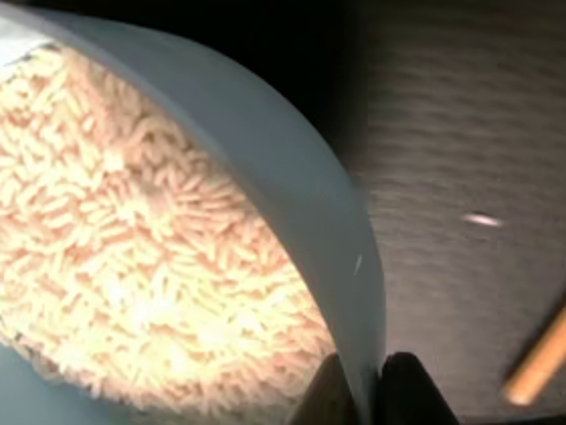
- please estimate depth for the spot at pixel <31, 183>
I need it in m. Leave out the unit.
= 0.139
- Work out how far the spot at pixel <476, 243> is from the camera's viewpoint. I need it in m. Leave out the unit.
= 0.170
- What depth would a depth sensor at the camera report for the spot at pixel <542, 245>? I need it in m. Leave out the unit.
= 0.168
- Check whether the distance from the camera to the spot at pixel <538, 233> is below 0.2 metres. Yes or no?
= Yes.
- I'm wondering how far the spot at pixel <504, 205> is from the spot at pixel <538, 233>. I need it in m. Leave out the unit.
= 0.013
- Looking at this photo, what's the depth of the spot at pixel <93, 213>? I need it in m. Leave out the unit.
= 0.137
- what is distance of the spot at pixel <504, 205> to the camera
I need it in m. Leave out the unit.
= 0.165
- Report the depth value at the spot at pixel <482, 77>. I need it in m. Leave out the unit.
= 0.153
